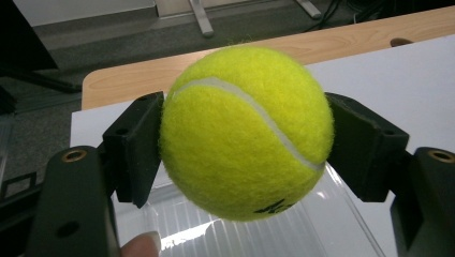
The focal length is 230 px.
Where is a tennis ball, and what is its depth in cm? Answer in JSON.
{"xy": [247, 131], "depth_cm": 7.5}
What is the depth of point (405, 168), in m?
0.074
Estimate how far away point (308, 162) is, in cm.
8.3
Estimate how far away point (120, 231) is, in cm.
21.4
